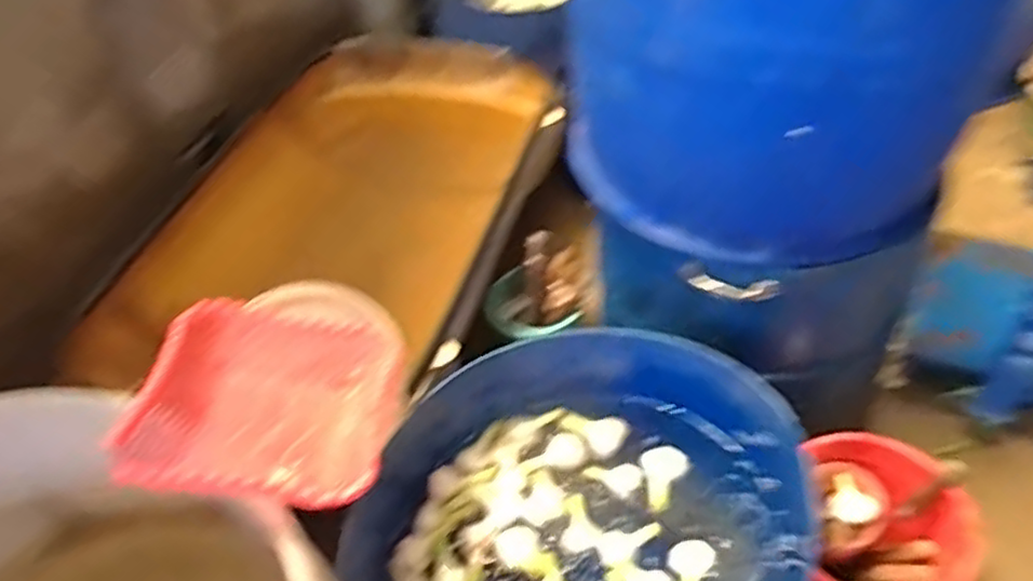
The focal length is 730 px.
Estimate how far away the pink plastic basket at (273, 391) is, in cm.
85.1
